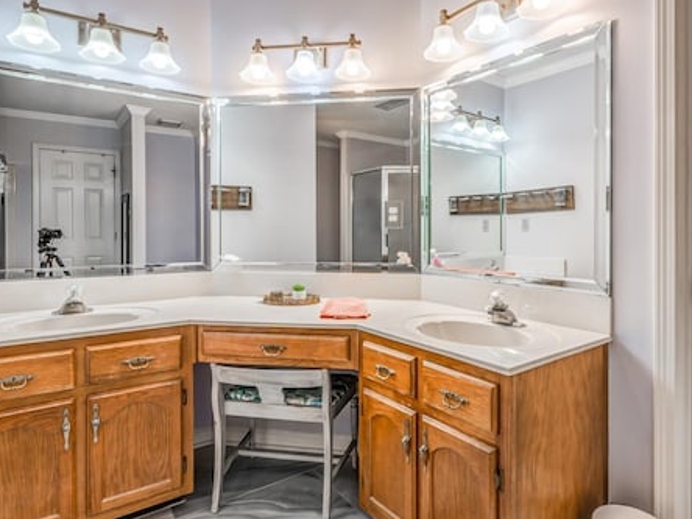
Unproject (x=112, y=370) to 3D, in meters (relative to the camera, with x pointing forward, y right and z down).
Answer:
(1.73, -0.86, 0.40)

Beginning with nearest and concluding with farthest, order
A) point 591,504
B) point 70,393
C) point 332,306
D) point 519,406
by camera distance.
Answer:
point 519,406
point 591,504
point 70,393
point 332,306

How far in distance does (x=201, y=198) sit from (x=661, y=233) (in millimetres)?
2090

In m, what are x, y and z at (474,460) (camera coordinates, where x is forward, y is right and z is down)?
(1.29, 0.37, 0.58)

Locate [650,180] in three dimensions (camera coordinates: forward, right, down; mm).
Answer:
(1318, 958, -251)

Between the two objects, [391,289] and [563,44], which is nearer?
[563,44]

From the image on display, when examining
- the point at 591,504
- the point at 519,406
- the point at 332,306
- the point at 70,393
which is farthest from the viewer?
the point at 332,306

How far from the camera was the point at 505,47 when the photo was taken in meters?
1.75

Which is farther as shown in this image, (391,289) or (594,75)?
(391,289)

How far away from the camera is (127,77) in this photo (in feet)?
7.35

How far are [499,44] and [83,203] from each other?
2019 mm

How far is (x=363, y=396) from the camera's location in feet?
5.66

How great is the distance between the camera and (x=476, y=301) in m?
1.93

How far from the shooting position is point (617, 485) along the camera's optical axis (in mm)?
1435

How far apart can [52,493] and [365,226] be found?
1619 mm

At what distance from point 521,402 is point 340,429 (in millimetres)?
1375

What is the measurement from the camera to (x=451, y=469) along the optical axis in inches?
54.5

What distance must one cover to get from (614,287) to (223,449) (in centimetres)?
165

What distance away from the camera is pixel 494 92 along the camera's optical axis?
181 centimetres

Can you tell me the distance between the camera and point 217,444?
1908 mm

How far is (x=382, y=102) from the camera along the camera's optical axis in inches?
88.3

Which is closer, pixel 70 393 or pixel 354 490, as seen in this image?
pixel 70 393

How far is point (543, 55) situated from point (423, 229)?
37.1 inches
